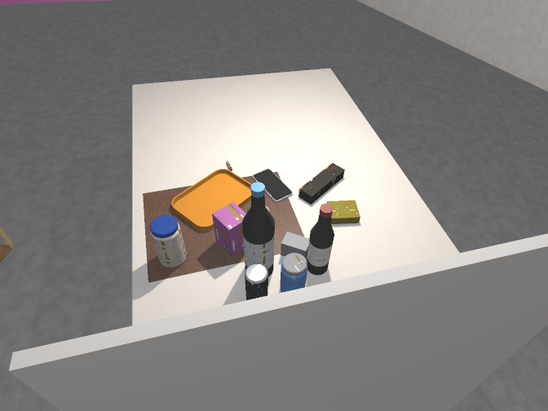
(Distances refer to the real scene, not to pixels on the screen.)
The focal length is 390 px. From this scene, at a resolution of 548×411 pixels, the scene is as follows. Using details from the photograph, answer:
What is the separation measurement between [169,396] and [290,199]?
2.447 ft

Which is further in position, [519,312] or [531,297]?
[519,312]

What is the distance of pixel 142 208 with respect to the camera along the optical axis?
1184mm

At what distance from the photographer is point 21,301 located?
6.360 ft

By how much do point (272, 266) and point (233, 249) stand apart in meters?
0.118

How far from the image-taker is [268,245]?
0.922 meters

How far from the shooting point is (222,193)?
1228mm

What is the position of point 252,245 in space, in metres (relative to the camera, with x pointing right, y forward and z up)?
(-0.050, 0.912, -0.095)

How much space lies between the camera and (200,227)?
44.01 inches

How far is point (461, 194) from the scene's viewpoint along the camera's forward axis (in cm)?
250.0

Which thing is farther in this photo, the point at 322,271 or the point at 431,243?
the point at 431,243

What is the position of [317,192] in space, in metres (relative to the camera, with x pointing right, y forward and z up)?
(0.136, 1.193, 0.041)

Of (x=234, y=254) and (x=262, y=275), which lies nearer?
(x=262, y=275)

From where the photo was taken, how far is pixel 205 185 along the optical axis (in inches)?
49.29

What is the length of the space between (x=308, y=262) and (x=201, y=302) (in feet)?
0.944

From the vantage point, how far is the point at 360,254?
1.076 m

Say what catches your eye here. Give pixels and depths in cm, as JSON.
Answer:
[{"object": "tray", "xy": [211, 197], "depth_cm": 121.5}, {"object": "box", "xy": [229, 228], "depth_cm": 98.2}, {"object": "phone", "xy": [273, 185], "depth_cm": 125.0}]

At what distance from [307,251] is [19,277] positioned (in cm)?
171.3
